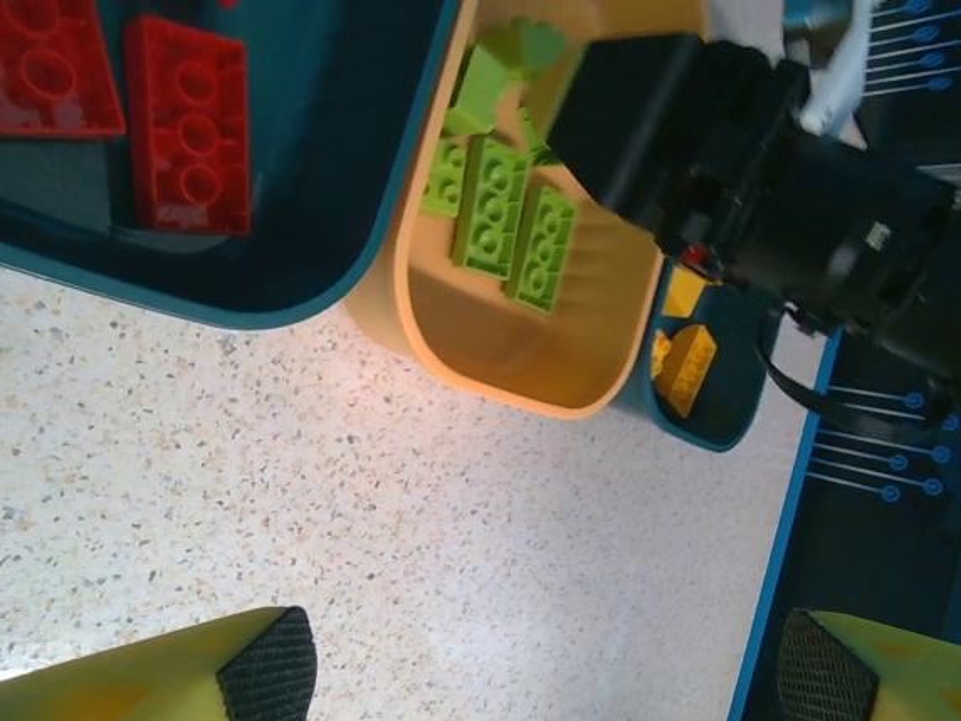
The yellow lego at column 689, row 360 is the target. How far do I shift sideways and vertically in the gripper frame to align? 104 millimetres to the right and 119 millimetres down
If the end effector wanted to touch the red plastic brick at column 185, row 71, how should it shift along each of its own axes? 119 millimetres to the left, 73 millimetres up and 167 millimetres forward
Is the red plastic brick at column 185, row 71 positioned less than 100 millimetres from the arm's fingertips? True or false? False
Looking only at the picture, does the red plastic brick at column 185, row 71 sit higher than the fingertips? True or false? True
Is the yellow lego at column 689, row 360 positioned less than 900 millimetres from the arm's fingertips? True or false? True
